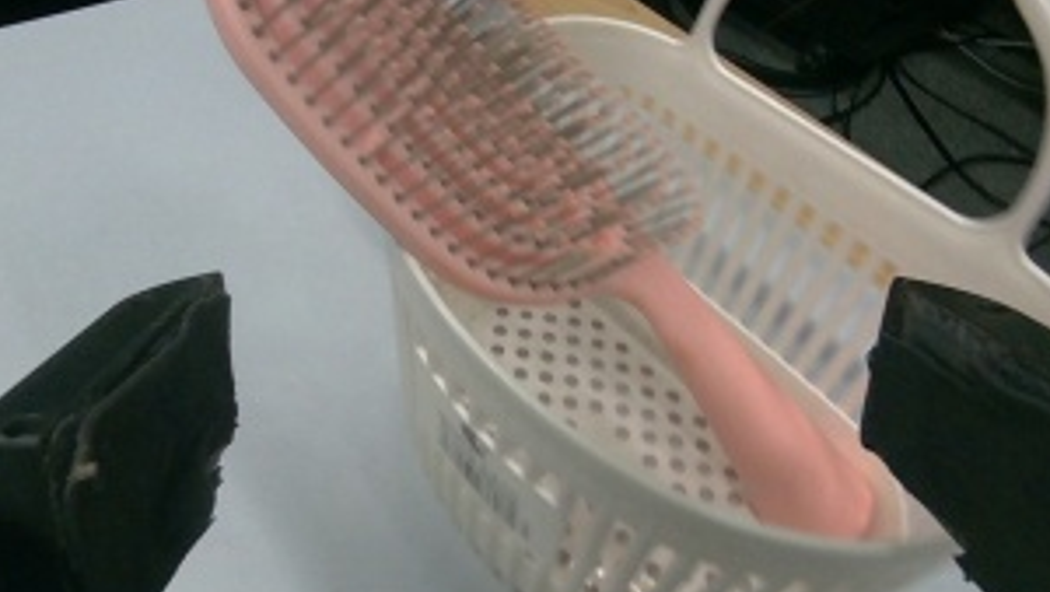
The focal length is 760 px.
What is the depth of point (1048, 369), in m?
0.07
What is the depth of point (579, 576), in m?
0.16
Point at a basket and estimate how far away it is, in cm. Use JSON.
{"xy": [572, 460], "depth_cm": 13.1}
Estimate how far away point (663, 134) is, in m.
0.23
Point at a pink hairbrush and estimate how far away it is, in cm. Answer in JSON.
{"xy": [516, 176], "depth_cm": 16.3}
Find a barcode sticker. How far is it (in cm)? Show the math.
Position in the image: (516, 502)
Edges: (443, 416), (556, 546)
Size in the image = √((556 − 443)² + (546 − 416)²) = 172 px
Physical size ≈ 3.6 cm
Distance from the camera = focal length × physical size / size in the image = 760 × 3.6 / 172 = 15.9 cm
